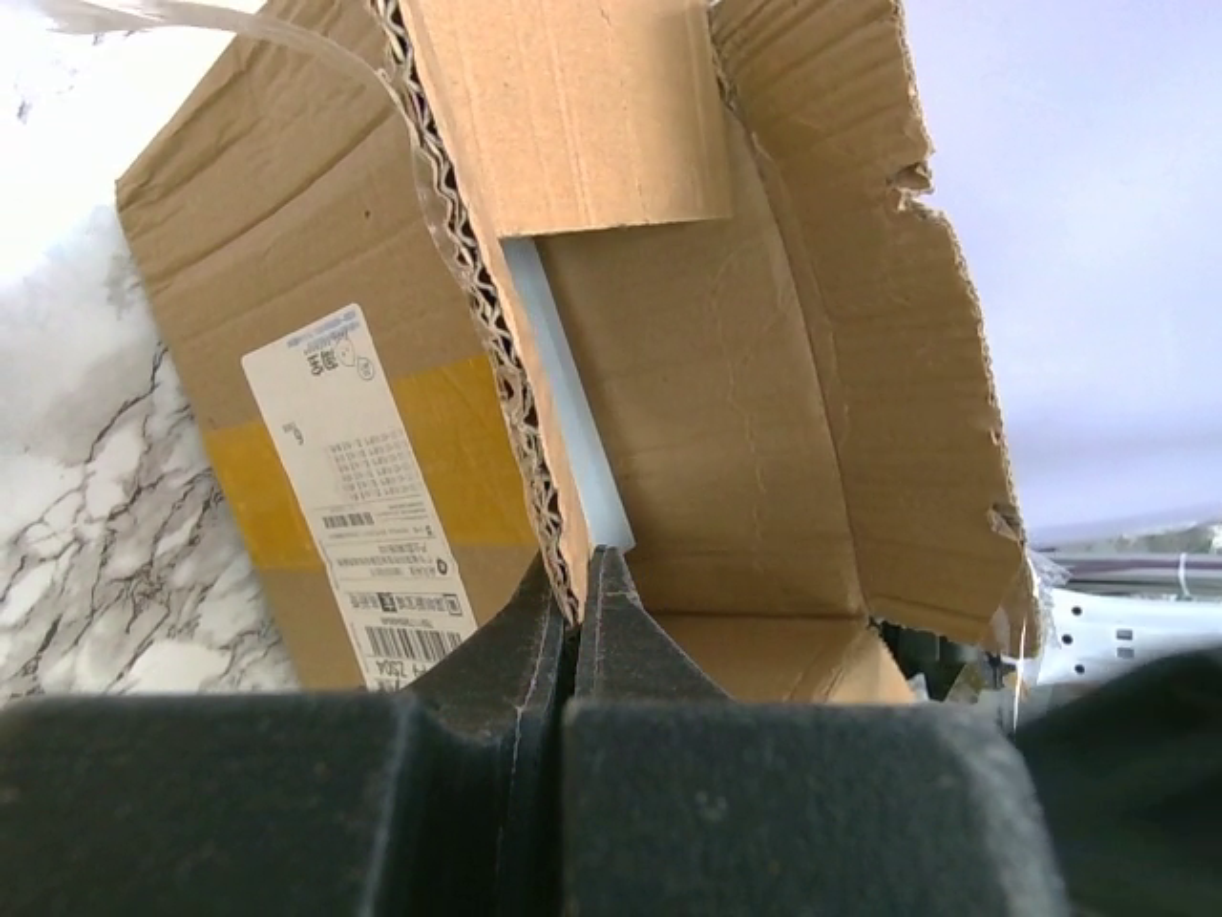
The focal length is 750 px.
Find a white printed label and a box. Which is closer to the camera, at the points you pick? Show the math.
White printed label: pixel (319, 386), depth ≈ 20.3 cm
Box: pixel (711, 172), depth ≈ 26.3 cm
Comparison: 20.3 < 26.3
Answer: white printed label
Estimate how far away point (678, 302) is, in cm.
31.5
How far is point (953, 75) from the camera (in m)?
0.561
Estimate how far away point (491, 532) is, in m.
0.167
